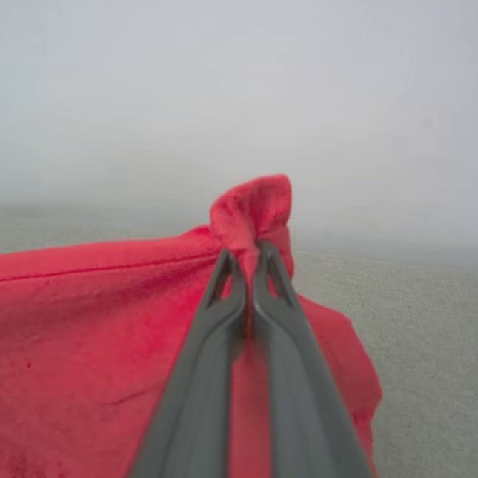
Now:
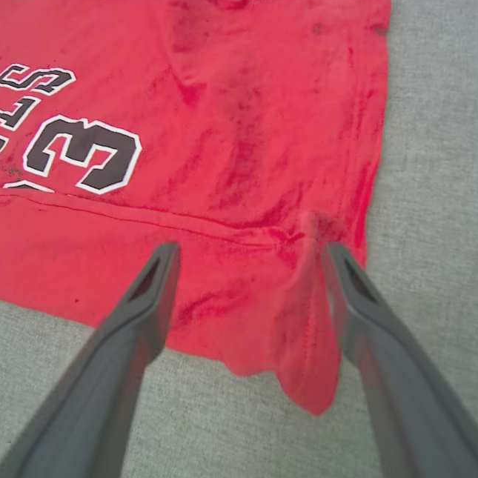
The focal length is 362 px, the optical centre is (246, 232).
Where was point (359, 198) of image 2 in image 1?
out of view
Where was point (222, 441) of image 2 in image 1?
out of view
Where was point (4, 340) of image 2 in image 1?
out of view
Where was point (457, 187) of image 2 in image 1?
out of view
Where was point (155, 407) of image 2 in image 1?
out of view
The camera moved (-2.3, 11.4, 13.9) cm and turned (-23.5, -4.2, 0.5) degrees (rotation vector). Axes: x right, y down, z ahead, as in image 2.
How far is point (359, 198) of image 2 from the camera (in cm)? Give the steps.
Match in image 1: out of view, so can't triangulate
Depth by eye ≈ 17.9 cm
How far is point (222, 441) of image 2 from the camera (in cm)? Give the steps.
Match in image 1: out of view, so can't triangulate
Depth by eye ≈ 16.2 cm
